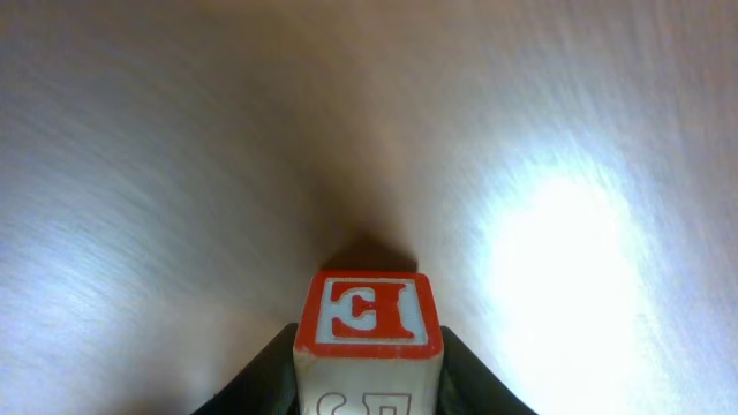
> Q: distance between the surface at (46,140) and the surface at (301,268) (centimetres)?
approximately 6.2 cm
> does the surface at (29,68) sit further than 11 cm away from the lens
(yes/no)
no
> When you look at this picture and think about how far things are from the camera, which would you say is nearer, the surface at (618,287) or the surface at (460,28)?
the surface at (460,28)
